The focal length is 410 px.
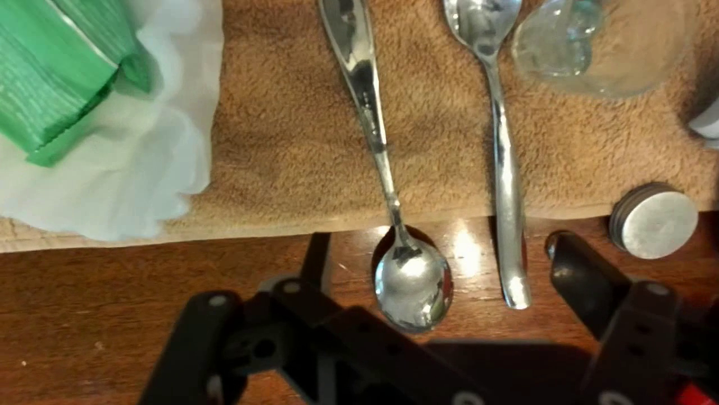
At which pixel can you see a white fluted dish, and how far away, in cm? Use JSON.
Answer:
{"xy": [140, 185], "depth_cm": 17.8}

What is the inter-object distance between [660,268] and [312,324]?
248 millimetres

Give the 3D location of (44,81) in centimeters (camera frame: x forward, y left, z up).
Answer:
(16.8, 13.0, 5.0)

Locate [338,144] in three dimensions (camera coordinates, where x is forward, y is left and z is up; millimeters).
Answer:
(211, 13, 30)

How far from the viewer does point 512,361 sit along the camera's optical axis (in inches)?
3.54

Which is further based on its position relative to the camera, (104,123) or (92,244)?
(92,244)

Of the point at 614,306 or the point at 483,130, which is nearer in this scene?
the point at 614,306

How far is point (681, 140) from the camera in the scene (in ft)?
0.724

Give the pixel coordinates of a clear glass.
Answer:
(646, 79)

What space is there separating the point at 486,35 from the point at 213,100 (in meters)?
0.130

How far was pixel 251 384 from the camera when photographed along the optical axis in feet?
0.822

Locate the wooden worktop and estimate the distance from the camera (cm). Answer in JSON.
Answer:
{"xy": [85, 315], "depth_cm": 23.6}

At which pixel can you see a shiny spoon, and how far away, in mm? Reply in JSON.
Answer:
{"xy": [373, 127], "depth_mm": 209}

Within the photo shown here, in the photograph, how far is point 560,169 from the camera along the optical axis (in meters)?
0.222

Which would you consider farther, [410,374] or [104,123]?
[104,123]

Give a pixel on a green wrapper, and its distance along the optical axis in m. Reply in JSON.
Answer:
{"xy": [50, 67], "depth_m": 0.167}

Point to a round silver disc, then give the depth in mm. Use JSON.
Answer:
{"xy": [660, 225], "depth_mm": 229}

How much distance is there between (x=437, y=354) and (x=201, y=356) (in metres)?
0.050

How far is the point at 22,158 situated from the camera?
180mm

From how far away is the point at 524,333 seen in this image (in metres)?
0.256

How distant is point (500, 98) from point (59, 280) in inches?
10.15

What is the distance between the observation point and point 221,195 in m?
0.216

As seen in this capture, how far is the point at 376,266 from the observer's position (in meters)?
0.236
